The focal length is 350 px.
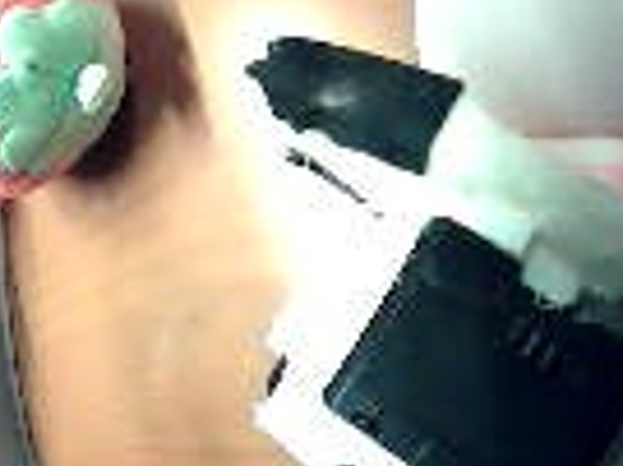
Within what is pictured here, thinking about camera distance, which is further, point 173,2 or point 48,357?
point 48,357

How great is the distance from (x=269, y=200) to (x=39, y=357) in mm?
213

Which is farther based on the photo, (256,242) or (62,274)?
(62,274)

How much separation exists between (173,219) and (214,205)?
0.022m

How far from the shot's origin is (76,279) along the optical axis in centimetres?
16.6

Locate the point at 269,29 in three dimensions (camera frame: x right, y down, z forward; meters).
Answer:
(-0.012, -0.076, 0.124)

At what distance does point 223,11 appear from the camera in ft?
0.424

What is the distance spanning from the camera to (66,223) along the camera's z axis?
0.547 feet

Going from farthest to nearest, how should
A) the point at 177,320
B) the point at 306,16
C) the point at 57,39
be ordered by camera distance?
the point at 177,320 → the point at 306,16 → the point at 57,39

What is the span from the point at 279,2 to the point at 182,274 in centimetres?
11.5

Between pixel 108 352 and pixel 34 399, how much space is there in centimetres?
13.3

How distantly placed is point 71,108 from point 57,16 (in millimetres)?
34

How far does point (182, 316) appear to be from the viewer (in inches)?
5.53

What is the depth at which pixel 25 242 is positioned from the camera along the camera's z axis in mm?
186

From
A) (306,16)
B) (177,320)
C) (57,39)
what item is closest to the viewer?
(57,39)

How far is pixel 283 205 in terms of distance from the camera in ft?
0.406

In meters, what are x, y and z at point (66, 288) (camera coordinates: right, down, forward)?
(-0.143, 0.027, 0.170)

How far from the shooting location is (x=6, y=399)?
0.193 m

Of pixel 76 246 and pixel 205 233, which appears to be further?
pixel 76 246

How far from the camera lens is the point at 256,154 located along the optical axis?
0.416 ft

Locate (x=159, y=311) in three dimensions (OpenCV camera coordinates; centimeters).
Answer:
(-6.9, 3.4, 14.5)

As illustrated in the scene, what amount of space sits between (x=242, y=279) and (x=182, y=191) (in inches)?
1.78

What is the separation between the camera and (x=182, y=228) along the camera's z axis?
0.139m
